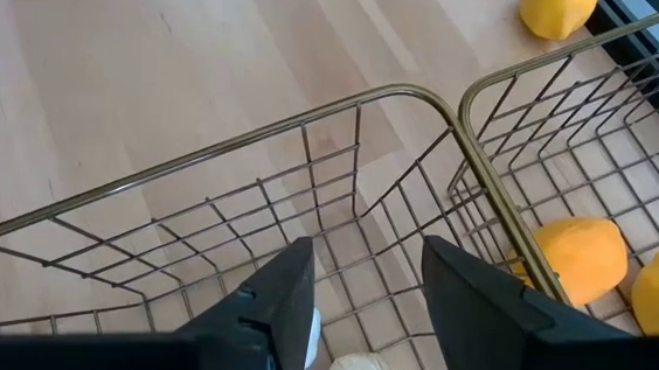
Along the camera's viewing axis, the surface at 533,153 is 0.29 metres out.
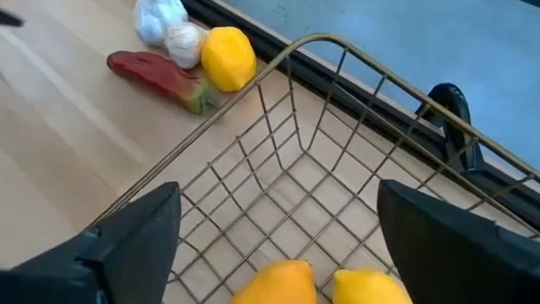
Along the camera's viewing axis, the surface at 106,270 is 0.06 metres out.
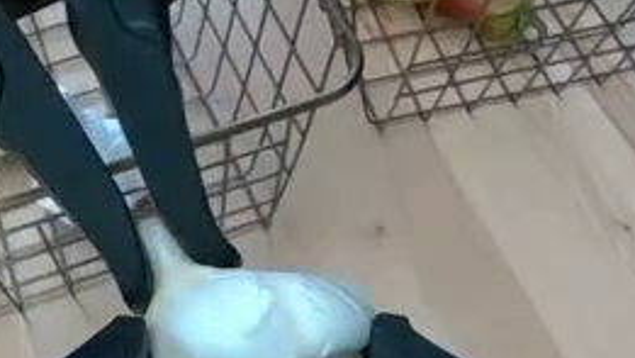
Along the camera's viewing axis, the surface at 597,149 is 0.43 metres out.
